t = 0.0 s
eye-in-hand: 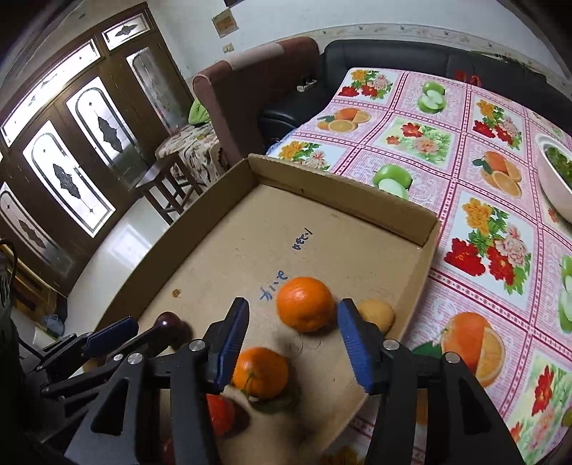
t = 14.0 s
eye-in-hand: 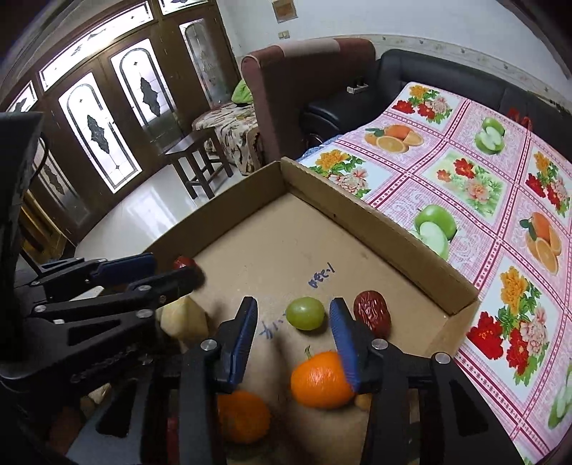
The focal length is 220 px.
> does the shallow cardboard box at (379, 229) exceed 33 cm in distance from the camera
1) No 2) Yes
1) No
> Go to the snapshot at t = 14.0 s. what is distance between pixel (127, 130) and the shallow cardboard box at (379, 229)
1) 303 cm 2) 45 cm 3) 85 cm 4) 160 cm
1) 303 cm
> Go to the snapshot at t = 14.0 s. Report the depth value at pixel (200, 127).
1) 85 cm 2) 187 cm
2) 187 cm
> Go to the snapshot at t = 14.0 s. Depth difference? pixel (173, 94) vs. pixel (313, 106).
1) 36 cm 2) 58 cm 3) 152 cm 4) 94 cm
4) 94 cm
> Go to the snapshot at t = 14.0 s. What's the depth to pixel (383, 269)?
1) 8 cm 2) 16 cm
2) 16 cm
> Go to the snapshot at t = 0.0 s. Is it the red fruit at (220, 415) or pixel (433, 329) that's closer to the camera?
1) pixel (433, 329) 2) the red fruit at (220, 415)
2) the red fruit at (220, 415)
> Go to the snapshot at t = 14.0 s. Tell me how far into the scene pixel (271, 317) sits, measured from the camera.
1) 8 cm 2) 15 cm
2) 15 cm
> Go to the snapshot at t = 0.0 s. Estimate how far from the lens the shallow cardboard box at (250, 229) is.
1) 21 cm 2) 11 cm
1) 21 cm
